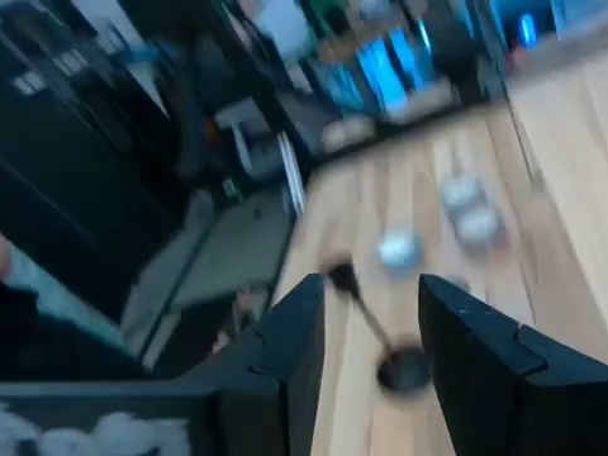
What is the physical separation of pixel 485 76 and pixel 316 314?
2.508ft

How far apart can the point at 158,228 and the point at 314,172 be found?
2555 millimetres

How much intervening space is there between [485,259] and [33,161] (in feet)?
9.358

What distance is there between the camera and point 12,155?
2.545m

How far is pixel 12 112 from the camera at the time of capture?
8.452ft

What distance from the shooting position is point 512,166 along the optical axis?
58.2 cm

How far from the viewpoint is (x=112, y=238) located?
9.619 feet

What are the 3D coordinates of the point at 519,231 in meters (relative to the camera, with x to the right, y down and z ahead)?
(0.268, 0.004, 0.489)

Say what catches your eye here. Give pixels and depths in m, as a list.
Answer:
- holder (405, 370): 0.431 m

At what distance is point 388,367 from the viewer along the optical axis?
0.446m

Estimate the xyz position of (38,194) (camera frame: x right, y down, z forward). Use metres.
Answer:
(-1.591, -0.202, 2.625)

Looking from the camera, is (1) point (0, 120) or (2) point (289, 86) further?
(1) point (0, 120)

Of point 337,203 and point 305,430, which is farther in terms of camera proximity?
point 337,203

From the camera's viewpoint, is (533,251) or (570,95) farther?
(533,251)

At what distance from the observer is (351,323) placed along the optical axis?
0.530 m

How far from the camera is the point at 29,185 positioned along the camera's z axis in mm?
2595

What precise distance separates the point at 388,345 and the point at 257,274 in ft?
6.058

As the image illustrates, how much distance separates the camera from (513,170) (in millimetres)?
574
